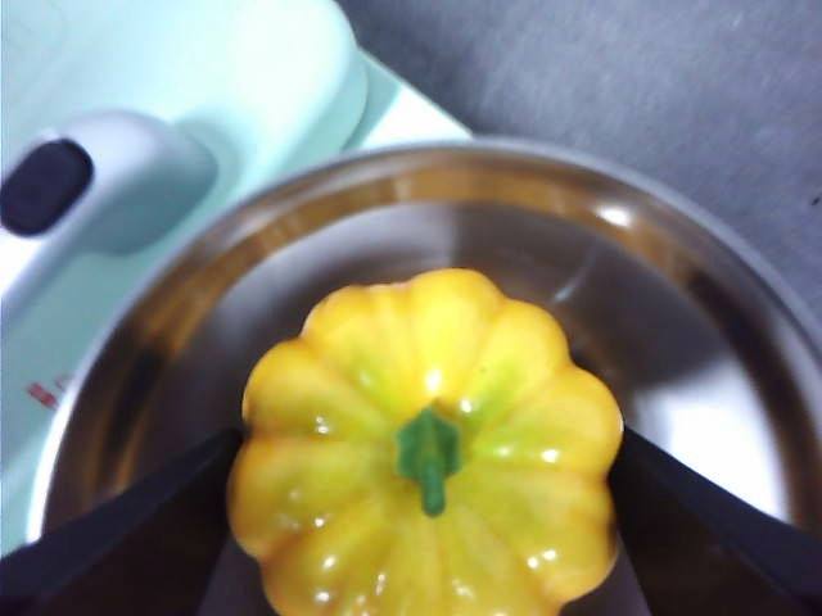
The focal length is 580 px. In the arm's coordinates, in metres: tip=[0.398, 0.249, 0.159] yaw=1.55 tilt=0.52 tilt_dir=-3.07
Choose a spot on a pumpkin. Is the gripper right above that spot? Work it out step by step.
Pumpkin: at (430, 443)
Going straight down, the gripper lands at: (425, 444)
Error right in the picture ≈ 0.002 m
Error up in the picture ≈ 0.003 m
Picture right, in the arm's axes = (cos(yaw), sin(yaw)) = (cos(1.55), sin(1.55)) = (0.021, 1.000)
Picture up, in the arm's axes = (-sin(yaw), cos(yaw)) = (-1.000, 0.021)
Move = error right × picture right + error up × picture up = 0.002 × (0.021, 1.000) + 0.003 × (-1.000, 0.021) = (-0.003, 0.002) m
Goal = tip + move = (0.398, 0.249) + (-0.003, 0.002) = (0.395, 0.251) m
Distance to move = √((-0.003)² + 0.002²) = 0.004 m
Lined up (within 0.02 m)? 0.004 < 0.02, so yes
